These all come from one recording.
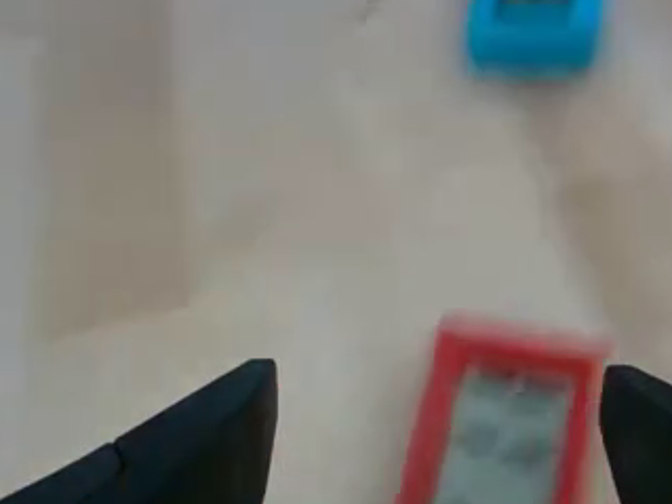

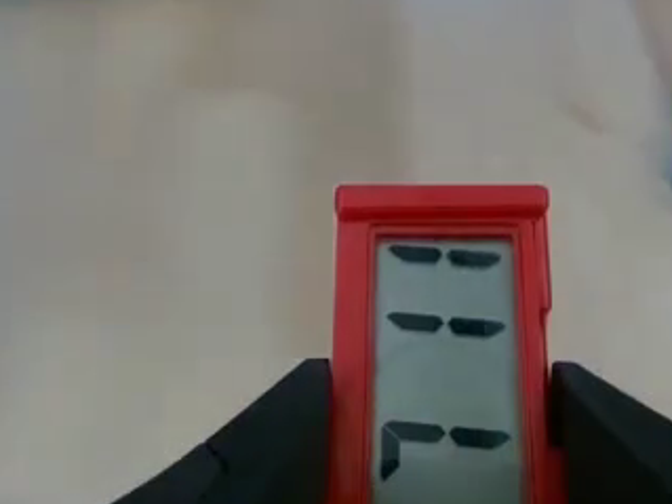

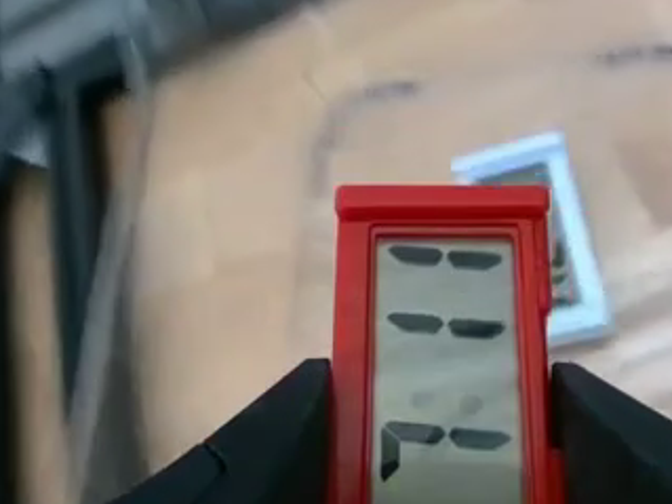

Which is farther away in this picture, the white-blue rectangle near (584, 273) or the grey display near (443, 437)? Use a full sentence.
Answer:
Between the white-blue rectangle near (584, 273) and the grey display near (443, 437), the greater distance from the camera belongs to the white-blue rectangle.
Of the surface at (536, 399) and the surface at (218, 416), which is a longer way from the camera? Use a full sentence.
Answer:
Ranking the surface at (536, 399) and the surface at (218, 416) by depth, the farther comes out as the surface at (218, 416).
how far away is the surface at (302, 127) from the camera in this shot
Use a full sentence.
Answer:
From where the picture was taken, the surface at (302, 127) is about 269 millimetres away.
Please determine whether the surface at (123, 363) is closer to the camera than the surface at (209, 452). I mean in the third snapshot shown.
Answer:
No
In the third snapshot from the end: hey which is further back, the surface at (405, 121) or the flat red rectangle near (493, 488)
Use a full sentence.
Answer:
Given the surface at (405, 121) and the flat red rectangle near (493, 488), the farther one from the lens is the surface at (405, 121).
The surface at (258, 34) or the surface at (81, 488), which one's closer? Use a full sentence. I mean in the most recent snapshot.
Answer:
Looking at the surface at (81, 488) and the surface at (258, 34), the camera sits closer to the surface at (81, 488).
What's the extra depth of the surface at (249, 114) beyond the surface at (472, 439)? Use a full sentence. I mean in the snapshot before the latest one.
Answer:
From the camera, the surface at (249, 114) is more distant than the surface at (472, 439) by 200 millimetres.
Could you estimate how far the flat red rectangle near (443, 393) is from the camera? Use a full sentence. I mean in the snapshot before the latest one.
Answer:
In camera coordinates, the flat red rectangle near (443, 393) has a depth of 95 millimetres.
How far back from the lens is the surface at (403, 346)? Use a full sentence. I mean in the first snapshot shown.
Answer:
From the lens, the surface at (403, 346) is about 160 millimetres away.
